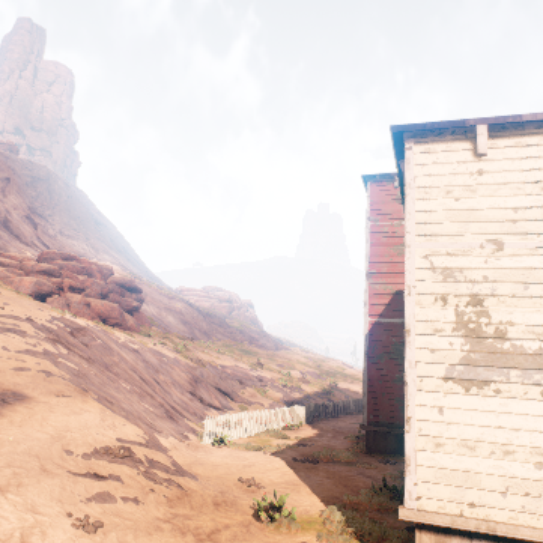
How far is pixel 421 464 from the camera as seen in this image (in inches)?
291

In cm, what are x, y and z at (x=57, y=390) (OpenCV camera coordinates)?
(-558, 307, 1278)

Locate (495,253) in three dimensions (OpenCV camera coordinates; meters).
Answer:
(3.56, -0.31, 7.65)

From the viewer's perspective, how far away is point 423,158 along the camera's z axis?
8.31 m

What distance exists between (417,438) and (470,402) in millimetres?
960

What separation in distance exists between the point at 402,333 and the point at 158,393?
1037 cm

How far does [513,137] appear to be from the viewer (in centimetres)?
793

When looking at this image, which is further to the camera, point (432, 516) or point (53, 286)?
point (53, 286)

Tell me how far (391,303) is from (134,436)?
1139cm

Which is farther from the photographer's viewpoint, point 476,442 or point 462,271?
point 462,271

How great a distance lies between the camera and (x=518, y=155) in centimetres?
784

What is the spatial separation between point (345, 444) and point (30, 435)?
14.1 m

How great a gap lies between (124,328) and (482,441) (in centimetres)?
2741

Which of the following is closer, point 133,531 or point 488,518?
point 488,518

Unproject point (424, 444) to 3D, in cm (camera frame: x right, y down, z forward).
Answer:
(231, 258, 744)

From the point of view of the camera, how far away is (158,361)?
25.4m

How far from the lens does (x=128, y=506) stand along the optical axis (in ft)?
28.7

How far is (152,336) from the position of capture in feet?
108

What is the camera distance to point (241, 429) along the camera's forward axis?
20.4 metres

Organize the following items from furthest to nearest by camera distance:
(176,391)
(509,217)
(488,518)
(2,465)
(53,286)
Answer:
(53,286)
(176,391)
(2,465)
(509,217)
(488,518)

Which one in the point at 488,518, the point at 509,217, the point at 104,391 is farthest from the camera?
the point at 104,391

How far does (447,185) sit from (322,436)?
56.0 ft

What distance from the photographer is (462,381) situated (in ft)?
24.5
